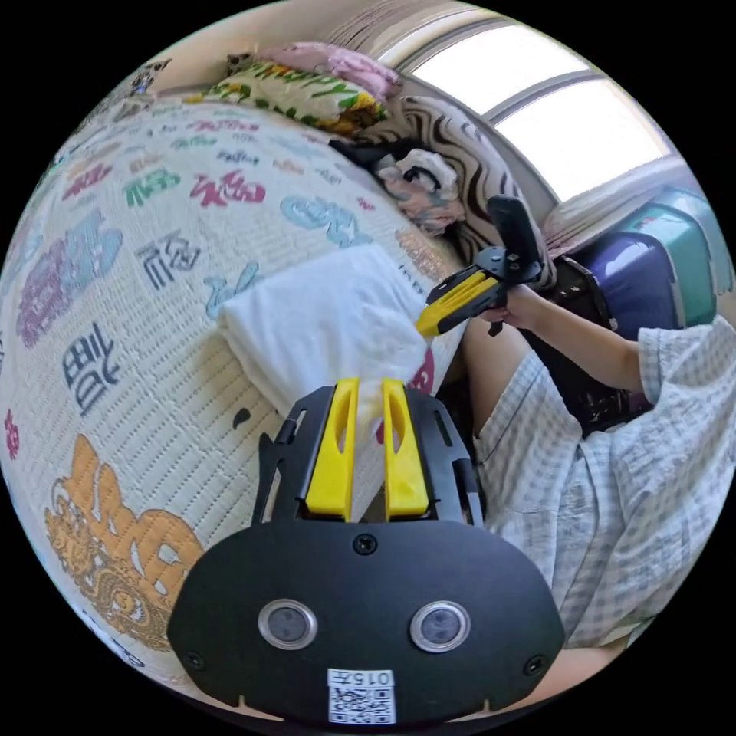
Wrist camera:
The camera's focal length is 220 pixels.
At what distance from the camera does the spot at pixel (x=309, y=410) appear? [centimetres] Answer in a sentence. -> Looking through the camera, the spot at pixel (x=309, y=410) is about 9.6 cm away.
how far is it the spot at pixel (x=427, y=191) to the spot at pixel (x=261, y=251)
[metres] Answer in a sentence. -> As the crow flies, the spot at pixel (x=427, y=191) to the spot at pixel (x=261, y=251) is 0.616 m.
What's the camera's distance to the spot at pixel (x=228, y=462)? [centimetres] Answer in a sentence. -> The distance from the camera to the spot at pixel (x=228, y=462) is 15.4 cm.
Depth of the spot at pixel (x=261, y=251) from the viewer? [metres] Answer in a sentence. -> Seen from the camera, the spot at pixel (x=261, y=251) lies at a depth of 0.228 m.
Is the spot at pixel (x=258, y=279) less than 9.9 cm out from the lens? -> No
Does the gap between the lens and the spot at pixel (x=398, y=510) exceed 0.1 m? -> No
